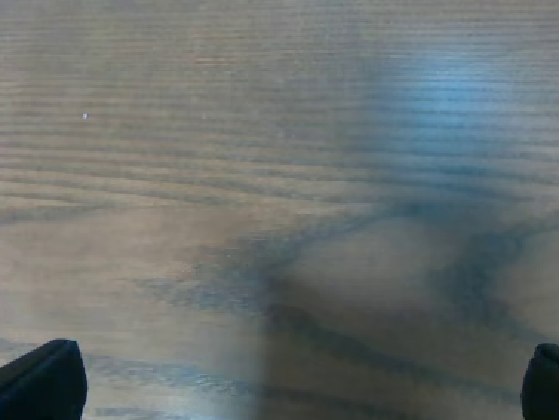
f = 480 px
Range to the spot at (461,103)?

Close to 8.6 inches.

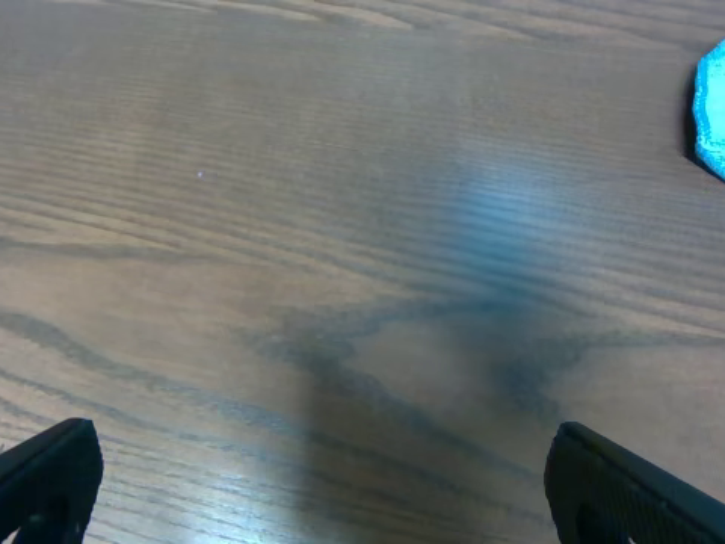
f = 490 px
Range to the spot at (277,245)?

Close to 9.9 inches.

